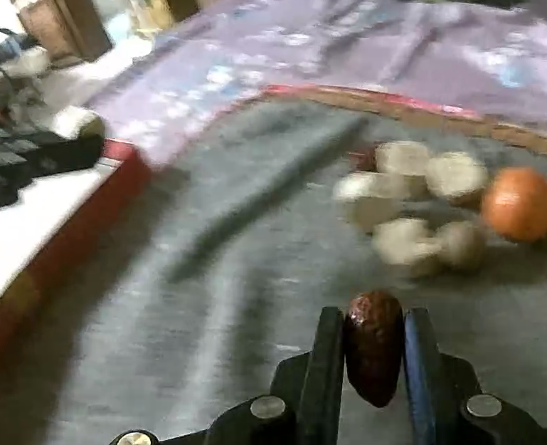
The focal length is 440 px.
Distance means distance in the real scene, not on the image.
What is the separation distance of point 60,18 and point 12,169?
13.505 ft

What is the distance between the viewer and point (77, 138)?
19.5 cm

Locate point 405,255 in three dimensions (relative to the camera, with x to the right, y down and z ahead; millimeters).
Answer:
(56, 15, 182)

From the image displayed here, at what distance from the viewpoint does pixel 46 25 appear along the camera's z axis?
3.536 m

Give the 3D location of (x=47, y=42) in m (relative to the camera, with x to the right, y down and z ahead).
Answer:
(-2.333, -1.707, 3.685)

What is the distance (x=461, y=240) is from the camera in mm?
172

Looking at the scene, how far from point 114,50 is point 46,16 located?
0.852 m

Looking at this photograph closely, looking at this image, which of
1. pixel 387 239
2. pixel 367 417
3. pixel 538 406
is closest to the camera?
pixel 538 406

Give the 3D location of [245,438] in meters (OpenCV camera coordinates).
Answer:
(-0.007, 0.039, 0.074)

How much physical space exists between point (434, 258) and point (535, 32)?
24.1cm

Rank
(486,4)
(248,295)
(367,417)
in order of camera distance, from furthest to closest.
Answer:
1. (486,4)
2. (248,295)
3. (367,417)

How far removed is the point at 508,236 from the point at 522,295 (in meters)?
0.027

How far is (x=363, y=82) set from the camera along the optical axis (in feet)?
1.034

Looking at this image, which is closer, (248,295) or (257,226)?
(248,295)

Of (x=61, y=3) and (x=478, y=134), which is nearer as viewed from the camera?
(x=478, y=134)

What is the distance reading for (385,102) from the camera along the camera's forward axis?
27.2 centimetres

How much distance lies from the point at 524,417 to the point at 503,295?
11.2 cm

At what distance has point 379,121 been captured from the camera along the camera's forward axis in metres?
0.263

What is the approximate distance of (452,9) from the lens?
1.105 feet

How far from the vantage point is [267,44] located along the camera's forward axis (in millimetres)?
435

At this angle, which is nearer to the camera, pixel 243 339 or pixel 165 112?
pixel 243 339

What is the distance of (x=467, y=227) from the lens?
17.4 cm

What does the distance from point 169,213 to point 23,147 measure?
0.415ft
